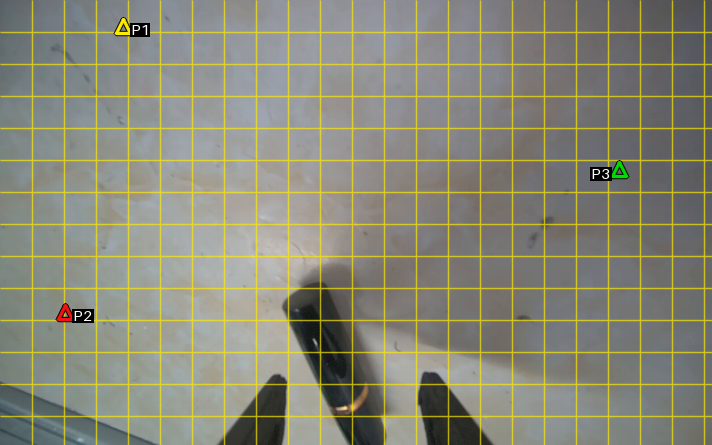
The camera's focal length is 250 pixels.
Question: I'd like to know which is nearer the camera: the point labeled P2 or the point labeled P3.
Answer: the point labeled P3

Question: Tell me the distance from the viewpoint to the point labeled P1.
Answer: about 3.5 inches

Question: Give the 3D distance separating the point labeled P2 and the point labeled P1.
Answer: about 6.1 inches

